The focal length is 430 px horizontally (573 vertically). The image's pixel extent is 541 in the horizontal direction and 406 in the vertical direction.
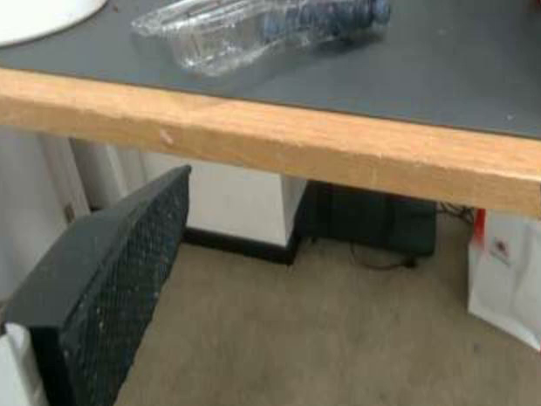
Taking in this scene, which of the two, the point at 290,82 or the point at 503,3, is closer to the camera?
the point at 290,82

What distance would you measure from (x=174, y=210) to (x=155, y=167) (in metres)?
1.29

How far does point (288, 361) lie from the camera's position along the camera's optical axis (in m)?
1.12

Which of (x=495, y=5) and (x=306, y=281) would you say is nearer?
(x=495, y=5)

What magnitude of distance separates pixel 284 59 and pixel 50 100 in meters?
0.19

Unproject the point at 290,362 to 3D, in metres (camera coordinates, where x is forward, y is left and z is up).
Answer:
(1.117, -0.055, -0.310)

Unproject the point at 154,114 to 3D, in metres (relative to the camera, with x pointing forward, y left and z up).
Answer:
(0.329, 0.086, 0.049)

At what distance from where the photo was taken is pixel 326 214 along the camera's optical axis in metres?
1.35

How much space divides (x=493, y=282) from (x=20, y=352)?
1.17 metres

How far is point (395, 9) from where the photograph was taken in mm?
439

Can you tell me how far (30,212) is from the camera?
1266 mm

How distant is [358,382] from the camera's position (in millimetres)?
1054

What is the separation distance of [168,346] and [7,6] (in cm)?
88.6

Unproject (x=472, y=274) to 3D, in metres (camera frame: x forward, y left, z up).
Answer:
(1.093, -0.547, -0.149)

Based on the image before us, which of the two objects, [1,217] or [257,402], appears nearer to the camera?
[257,402]

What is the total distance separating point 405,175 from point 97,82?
0.27m

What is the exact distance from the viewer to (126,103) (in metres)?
0.34

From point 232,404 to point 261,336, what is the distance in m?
0.16

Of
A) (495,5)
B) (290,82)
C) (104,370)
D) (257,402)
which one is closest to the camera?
(104,370)

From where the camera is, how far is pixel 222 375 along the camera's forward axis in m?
1.12

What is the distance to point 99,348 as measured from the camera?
0.275 ft

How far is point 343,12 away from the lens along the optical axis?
1.179ft

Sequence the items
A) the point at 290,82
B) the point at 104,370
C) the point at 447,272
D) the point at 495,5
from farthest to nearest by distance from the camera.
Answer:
the point at 447,272, the point at 495,5, the point at 290,82, the point at 104,370
